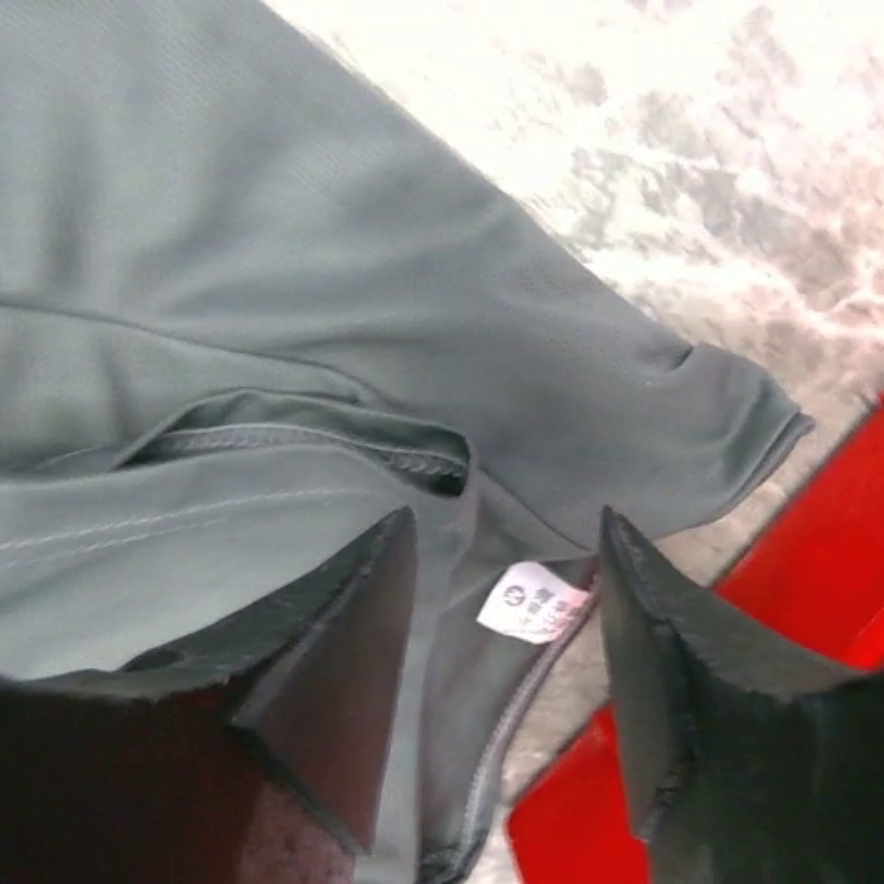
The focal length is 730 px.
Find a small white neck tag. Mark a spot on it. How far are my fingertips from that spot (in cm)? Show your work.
Where the fingertips would meet: pixel (504, 528), depth ≈ 14.9 cm
Small white neck tag: pixel (529, 606), depth ≈ 23.0 cm
Forward = object depth - fingertip depth = 23.0 - 14.9 = 8.1 cm
Right of the fingertips ≈ 0.5 cm
Down from the fingertips ≈ 3.5 cm
Distance = √(forward² + right² + down²) = √(8.1² + 0.5² + 3.5²) = 8.8 cm
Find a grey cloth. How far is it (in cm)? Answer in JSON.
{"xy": [240, 321], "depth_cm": 16.0}
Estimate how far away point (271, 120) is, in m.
0.15
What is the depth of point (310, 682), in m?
0.08
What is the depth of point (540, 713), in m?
0.26
